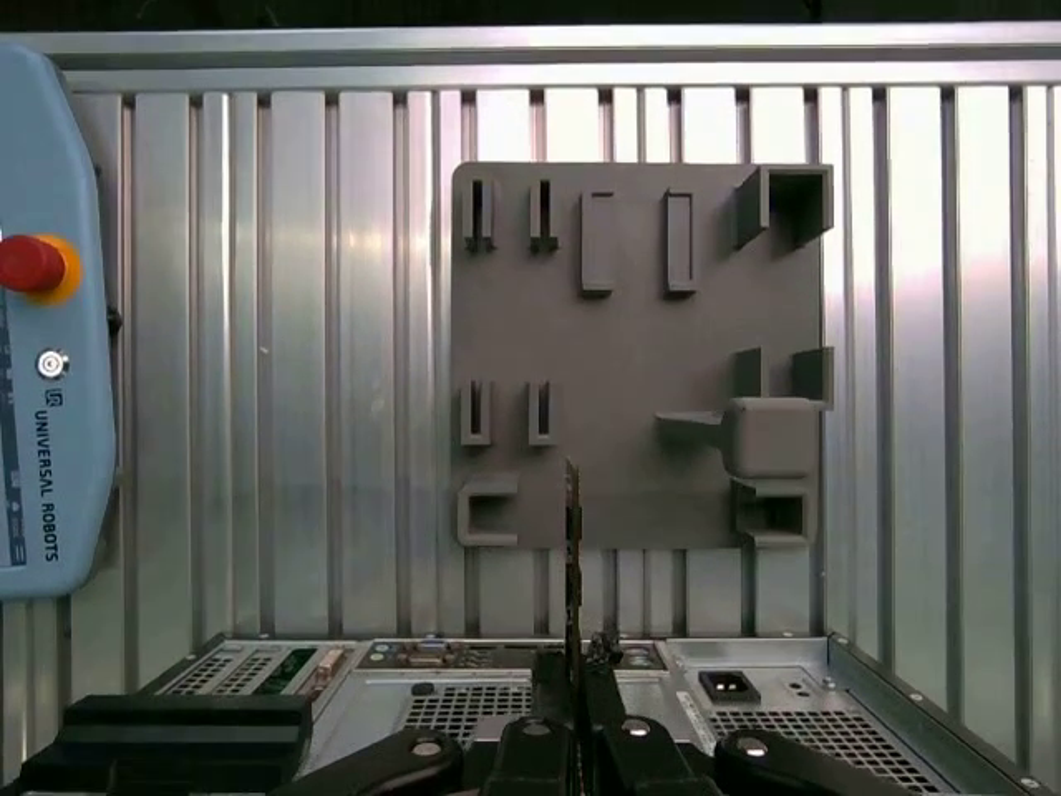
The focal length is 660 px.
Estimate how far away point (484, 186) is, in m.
0.347
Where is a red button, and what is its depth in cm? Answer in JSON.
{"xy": [30, 264], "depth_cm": 32.0}
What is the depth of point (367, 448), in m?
0.374
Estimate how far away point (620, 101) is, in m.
0.375
